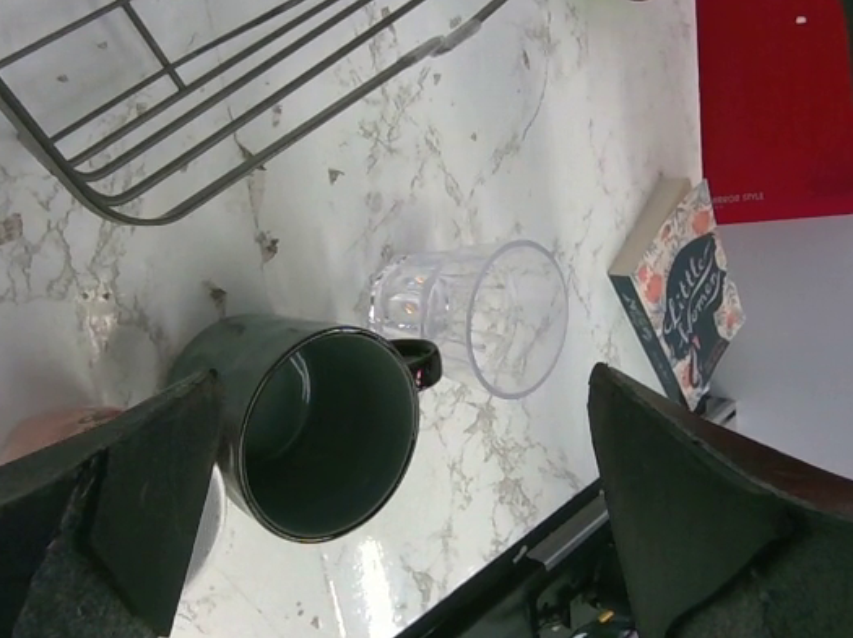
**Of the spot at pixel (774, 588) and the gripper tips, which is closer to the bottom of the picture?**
the spot at pixel (774, 588)

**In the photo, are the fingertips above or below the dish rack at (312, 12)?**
below

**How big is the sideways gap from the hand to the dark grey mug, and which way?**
4.6 centimetres left

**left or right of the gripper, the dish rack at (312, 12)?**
left

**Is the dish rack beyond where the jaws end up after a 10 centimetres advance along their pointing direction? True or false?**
true

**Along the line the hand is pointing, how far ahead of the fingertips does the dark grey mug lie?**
about 9.3 centimetres

